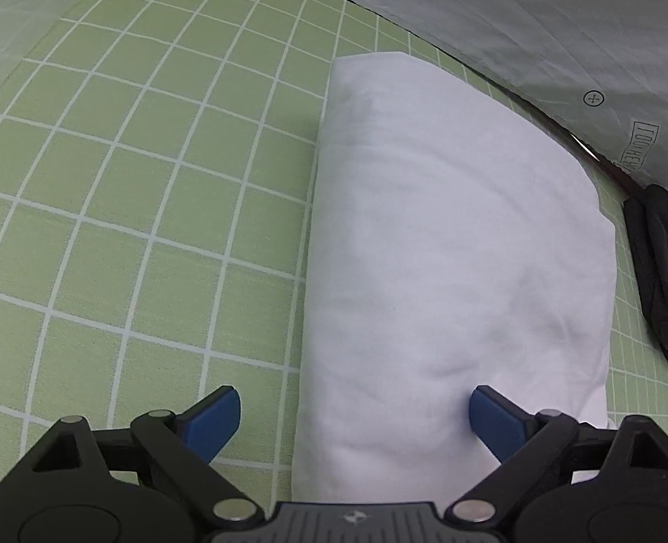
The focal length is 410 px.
A string stretched from the green checked sheet near (111, 227) to the white garment near (458, 249) would measure 15.0 cm.
The distance between the lens and the white garment near (458, 249) is 15.0 cm.
The 3D distance between pixel (249, 120) and pixel (413, 7) comes to 27.2 cm.
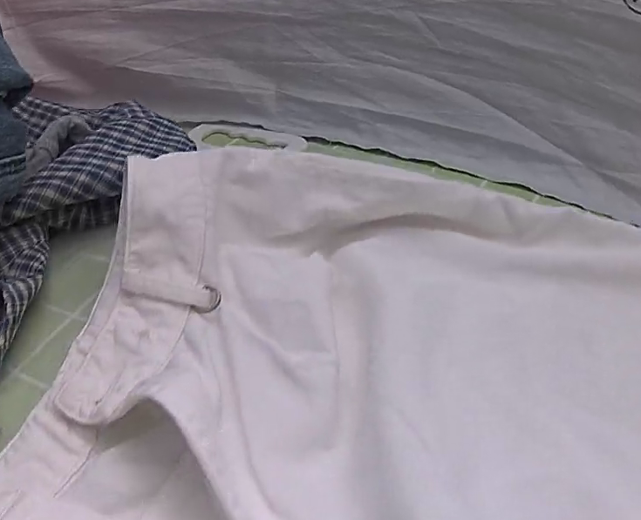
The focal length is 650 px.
A string stretched from pixel (52, 244) to pixel (317, 195) would measure 17.0 cm.
The distance between the lens and pixel (41, 335) is 31.9 cm.
The 3D distance between pixel (183, 268) and pixel (561, 252) comes to 20.3 cm.
